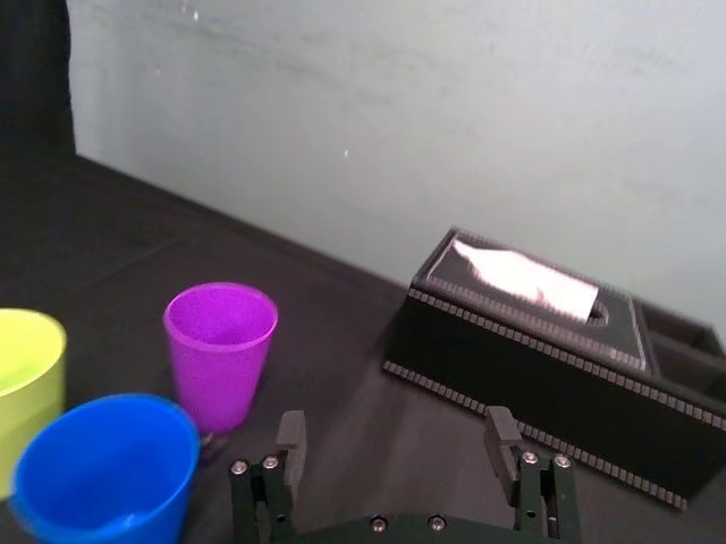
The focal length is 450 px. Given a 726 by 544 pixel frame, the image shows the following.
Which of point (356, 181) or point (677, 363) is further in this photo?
point (356, 181)

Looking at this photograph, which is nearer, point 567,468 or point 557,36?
point 567,468

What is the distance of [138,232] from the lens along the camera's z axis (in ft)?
1.556

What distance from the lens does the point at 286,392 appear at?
33.4 cm

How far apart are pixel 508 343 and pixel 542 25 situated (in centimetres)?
46.7

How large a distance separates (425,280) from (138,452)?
21.0 centimetres

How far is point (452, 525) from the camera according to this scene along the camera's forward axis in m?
0.119

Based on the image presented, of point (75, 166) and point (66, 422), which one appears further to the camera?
point (75, 166)

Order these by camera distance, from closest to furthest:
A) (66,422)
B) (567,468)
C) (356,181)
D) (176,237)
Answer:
(567,468), (66,422), (176,237), (356,181)

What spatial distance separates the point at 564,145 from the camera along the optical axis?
615 mm

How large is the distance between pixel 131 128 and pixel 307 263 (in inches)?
25.36

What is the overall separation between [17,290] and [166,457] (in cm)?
25.0

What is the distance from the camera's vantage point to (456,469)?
12.24 inches

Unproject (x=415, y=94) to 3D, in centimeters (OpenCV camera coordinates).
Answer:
(7.2, -27.6, 66.5)

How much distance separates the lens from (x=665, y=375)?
350mm

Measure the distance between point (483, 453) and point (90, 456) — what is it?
252 millimetres

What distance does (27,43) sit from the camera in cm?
72.3

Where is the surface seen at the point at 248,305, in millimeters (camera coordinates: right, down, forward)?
(-78, 17, 295)

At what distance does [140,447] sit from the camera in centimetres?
21.3

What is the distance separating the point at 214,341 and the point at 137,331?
0.293 ft

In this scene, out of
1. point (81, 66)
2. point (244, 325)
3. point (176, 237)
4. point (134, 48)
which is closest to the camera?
point (244, 325)

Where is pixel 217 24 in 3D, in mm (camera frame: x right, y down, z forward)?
(-251, -426, 739)

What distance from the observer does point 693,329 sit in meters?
0.379
